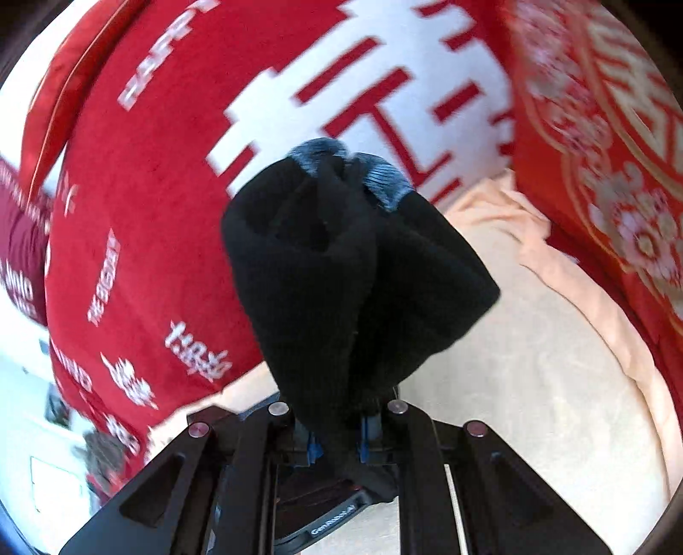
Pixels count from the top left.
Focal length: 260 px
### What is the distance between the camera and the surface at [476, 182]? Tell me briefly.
It's roughly 0.270 m from the lens.

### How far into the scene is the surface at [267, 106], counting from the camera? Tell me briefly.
The surface at [267, 106] sits about 0.213 m away.

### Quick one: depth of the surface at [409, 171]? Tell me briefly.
That's 0.259 m.

